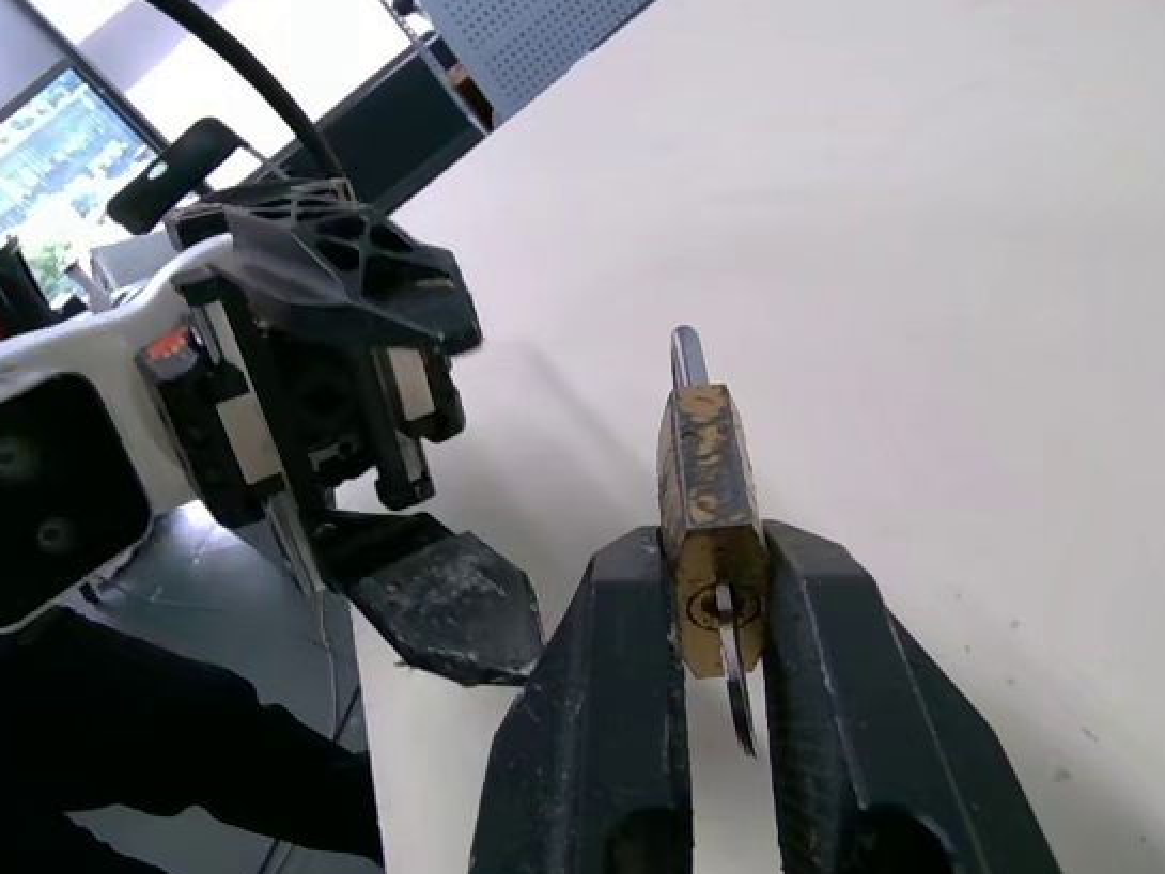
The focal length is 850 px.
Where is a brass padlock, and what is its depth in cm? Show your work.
Pixel: (710, 513)
Opposite edges: (662, 547), (764, 534)
Size in pixels = √((764 - 662)² + (547 - 534)²) = 103 px
Physical size ≈ 1.1 cm
Distance = focal length × physical size / size in pixels = 850 × 1.1 / 103 = 9.1 cm
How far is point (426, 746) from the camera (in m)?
0.264
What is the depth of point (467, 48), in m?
1.048
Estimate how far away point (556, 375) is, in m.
0.364
